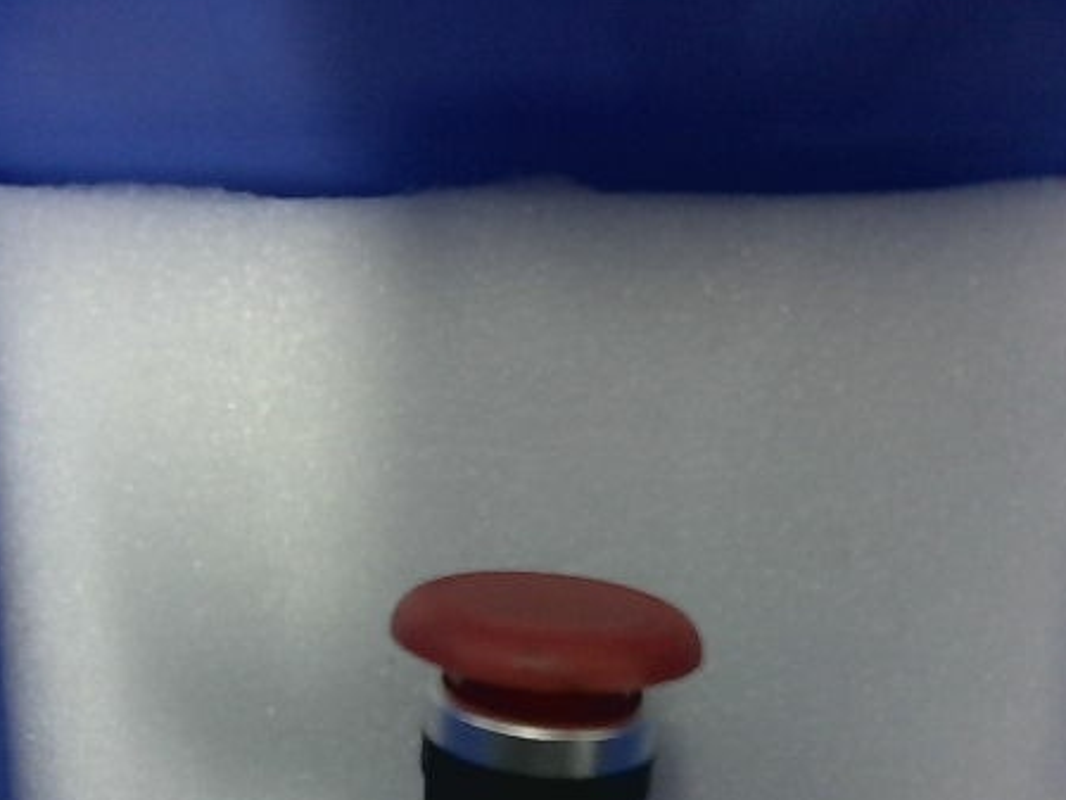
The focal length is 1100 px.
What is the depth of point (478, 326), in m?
0.164
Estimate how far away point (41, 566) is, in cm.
16.9
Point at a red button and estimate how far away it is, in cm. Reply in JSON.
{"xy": [528, 644], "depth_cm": 13.9}
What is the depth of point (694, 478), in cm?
16.8
